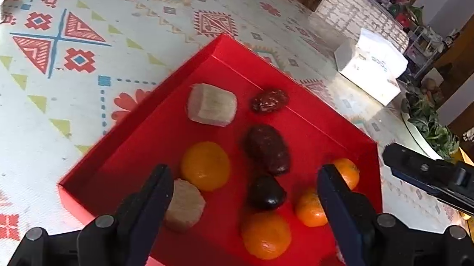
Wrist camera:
[request] Along the camera's axes, how far is it from the red tray near <207, 260> to the pale cut chunk near <184, 212> in each of left/right, up/down and forward/back? Roughly is fine.
[reply] Left: 0.01 m / up: 0.04 m / forward: 0.00 m
[request] To end up at the pale cut chunk, does the dark red date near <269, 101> have to move farther from the camera or closer to it?
[reply] Closer
[request] Which side is the dark red date on compared to the pale cut chunk in the image, right or left?
[reply] Right
[request] in the photo, does the orange near <205, 162> have to go down or up to get to the red tray near <207, 260>?
[reply] Down
[request] With the dark red date as the fixed target, is the pale cut chunk moved down or up in the image?
[reply] Up
